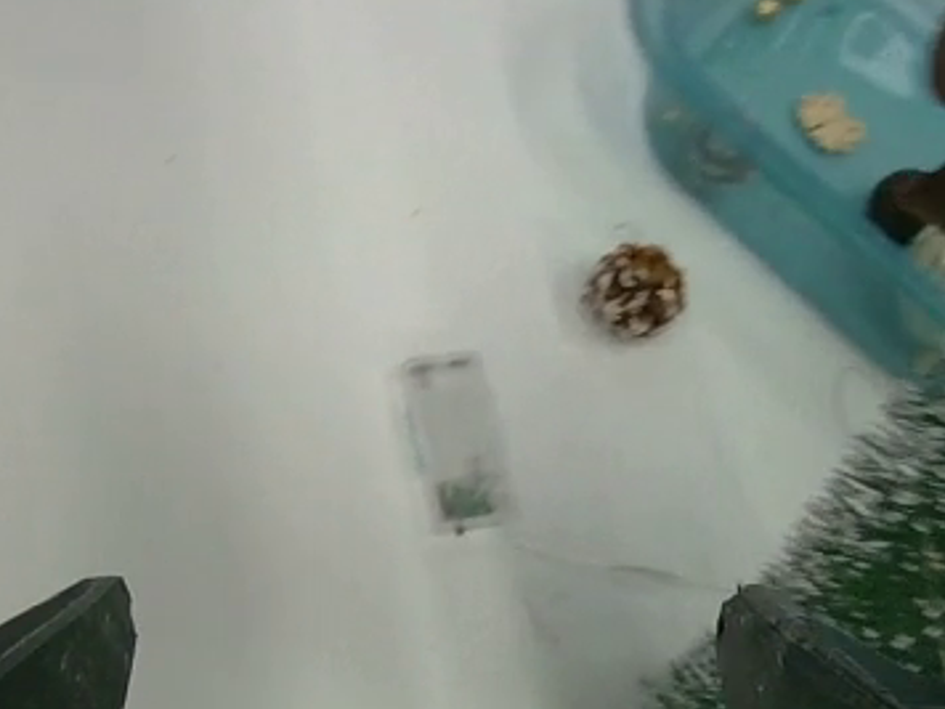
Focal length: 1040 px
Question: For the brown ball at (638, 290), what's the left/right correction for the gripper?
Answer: Right by 9.7 cm

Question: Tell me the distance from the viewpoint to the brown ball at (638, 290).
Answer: 46.1 cm

